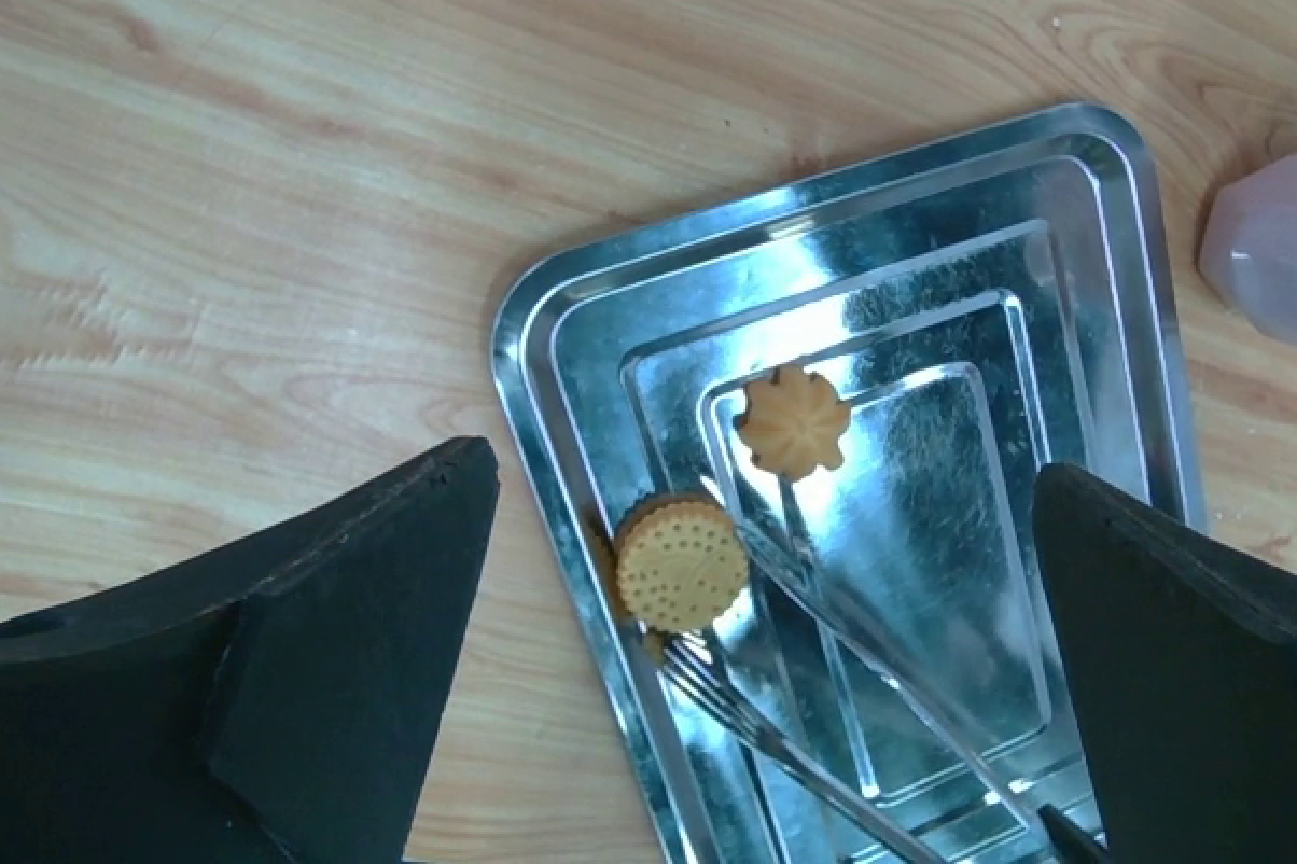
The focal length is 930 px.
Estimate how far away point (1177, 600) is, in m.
0.097
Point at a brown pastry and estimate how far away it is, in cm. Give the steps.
Position in the image: (798, 416)
Opposite edges: (784, 476), (802, 370)
Size in the image = √((802 - 784)² + (476 - 370)²) = 108 px
Real size ≈ 4.0 cm
Depth = focal length · real size / size in the image = 930 · 4.0 / 108 = 34.4 cm
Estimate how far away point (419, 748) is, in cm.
11.9
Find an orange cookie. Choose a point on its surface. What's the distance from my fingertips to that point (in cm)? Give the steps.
Where the fingertips would meet: pixel (761, 473), depth ≈ 14.9 cm
Orange cookie: pixel (684, 567), depth ≈ 33.6 cm
Ahead = object depth - fingertip depth = 33.6 - 14.9 = 18.7 cm
Right of the fingertips ≈ -2.9 cm
Down from the fingertips ≈ 5.8 cm
Distance = √(ahead² + right² + down²) = √(18.7² + (-2.9)² + 5.8²) = 19.8 cm
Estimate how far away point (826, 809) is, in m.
0.386
